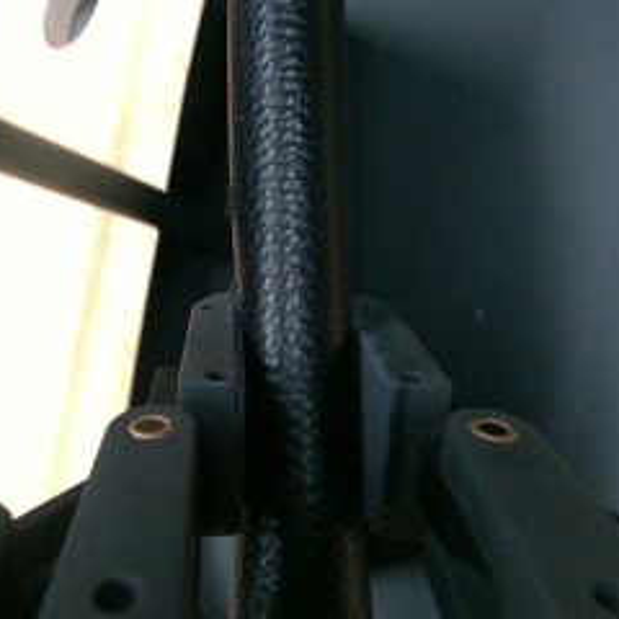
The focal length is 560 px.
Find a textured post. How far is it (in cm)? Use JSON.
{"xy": [290, 194], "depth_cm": 9.4}
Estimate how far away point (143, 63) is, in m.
0.253
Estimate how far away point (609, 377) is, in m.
0.132
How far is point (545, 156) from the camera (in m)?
0.146
